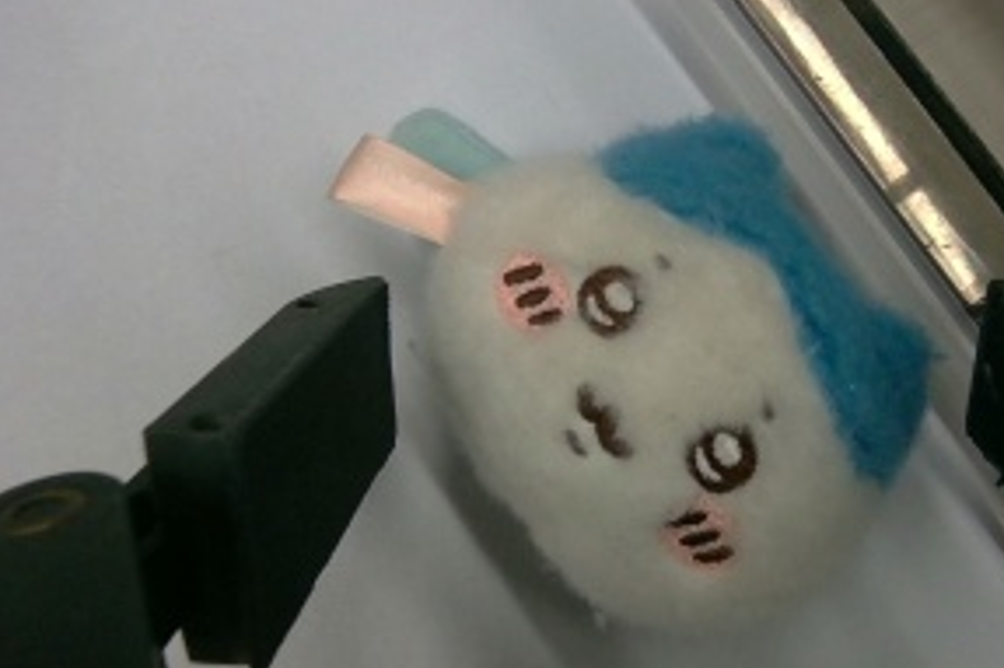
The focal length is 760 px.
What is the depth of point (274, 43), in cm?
12.5
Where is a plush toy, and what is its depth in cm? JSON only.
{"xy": [683, 379], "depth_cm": 8.2}
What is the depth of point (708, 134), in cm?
9.7
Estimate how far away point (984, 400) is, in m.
0.090
